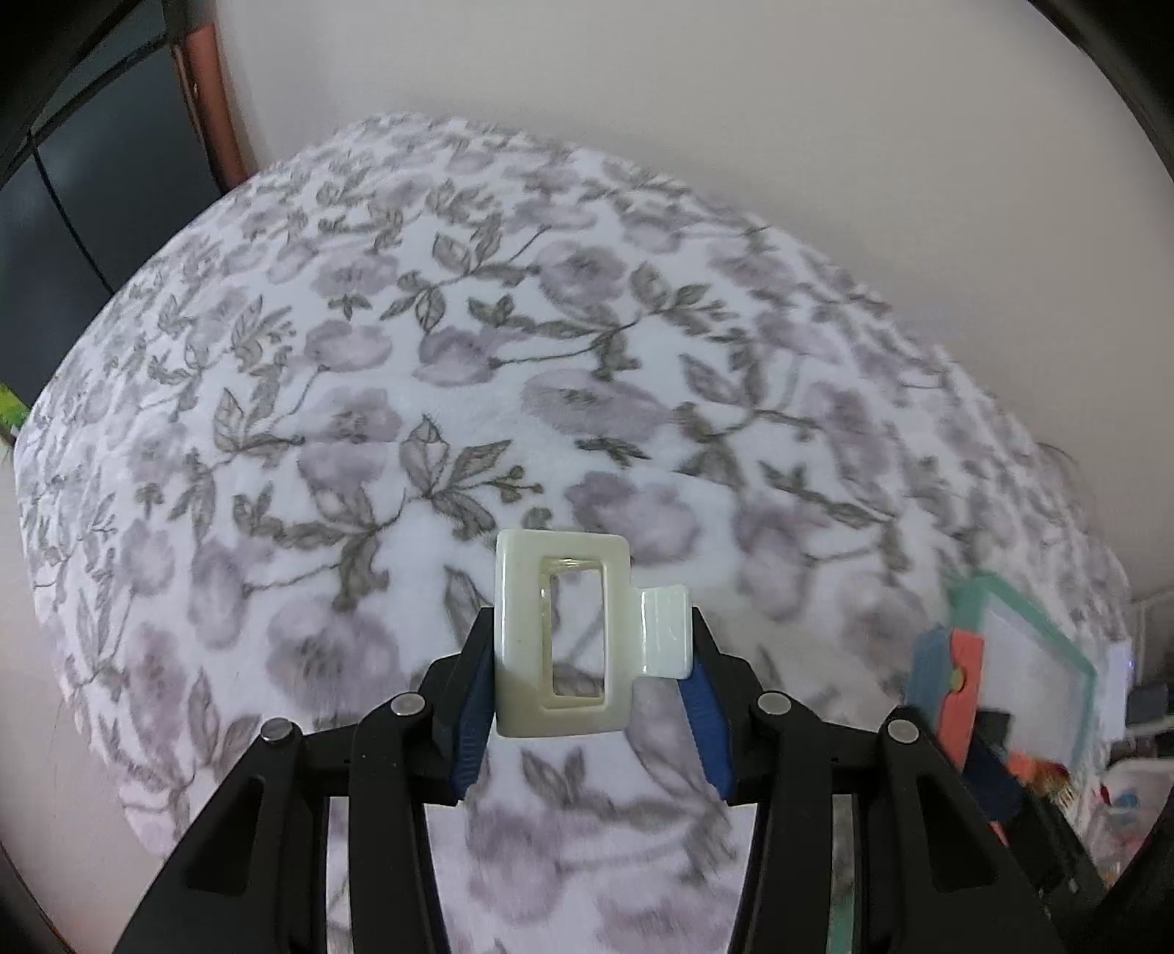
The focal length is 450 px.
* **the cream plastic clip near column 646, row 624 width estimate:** 0.05 metres
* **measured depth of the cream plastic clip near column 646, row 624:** 0.11 metres
